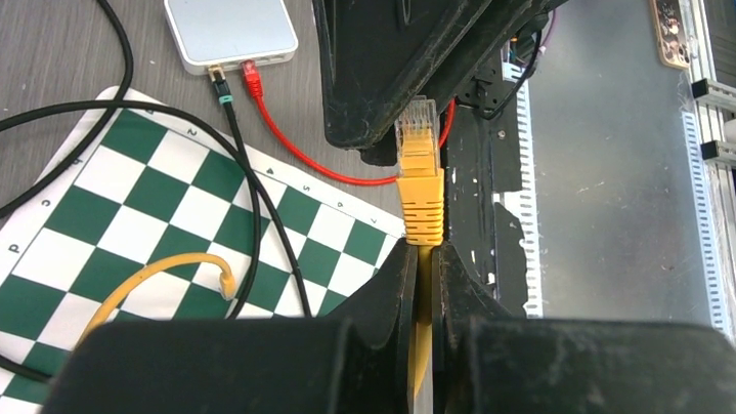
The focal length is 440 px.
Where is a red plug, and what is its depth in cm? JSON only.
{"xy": [249, 70], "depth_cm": 41.5}
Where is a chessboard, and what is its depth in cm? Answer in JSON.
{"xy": [146, 201], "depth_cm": 36.6}
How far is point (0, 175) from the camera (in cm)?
32.7
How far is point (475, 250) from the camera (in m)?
0.51
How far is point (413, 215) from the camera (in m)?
0.13
